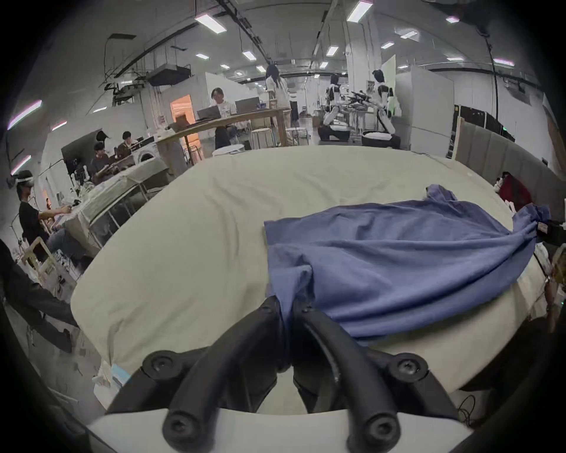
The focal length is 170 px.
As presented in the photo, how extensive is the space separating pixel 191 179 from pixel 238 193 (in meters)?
0.399

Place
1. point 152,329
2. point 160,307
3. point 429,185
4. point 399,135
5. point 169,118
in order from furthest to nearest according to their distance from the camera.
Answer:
point 169,118, point 399,135, point 429,185, point 160,307, point 152,329

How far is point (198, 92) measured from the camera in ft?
14.760

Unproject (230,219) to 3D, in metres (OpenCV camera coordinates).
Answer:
(-0.131, -0.018, 0.400)

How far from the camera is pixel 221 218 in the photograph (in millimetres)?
412

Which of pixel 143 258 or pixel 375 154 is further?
pixel 375 154

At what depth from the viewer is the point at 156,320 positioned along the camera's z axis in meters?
0.197

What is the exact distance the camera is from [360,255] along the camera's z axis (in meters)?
0.225

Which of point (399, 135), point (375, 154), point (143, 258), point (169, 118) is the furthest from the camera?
point (169, 118)

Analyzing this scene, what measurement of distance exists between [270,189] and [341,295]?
0.405 m

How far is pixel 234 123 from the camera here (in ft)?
7.781

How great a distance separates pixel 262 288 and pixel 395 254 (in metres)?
0.209

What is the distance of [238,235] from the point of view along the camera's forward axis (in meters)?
0.348

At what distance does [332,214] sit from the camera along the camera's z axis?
1.073 feet

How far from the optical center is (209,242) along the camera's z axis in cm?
34.0

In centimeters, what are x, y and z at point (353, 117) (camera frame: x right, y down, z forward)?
(160.1, -251.9, 313.2)

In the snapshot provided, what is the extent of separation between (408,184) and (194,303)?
68.9 cm

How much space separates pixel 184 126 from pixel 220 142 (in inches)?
23.69

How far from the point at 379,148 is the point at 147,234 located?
1266 mm

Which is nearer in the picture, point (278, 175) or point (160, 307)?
point (160, 307)

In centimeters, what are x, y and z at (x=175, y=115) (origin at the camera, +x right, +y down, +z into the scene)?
(-454.9, -471.9, 508.1)

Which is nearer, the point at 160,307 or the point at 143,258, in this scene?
the point at 160,307

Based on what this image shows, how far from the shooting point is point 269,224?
34.7 cm
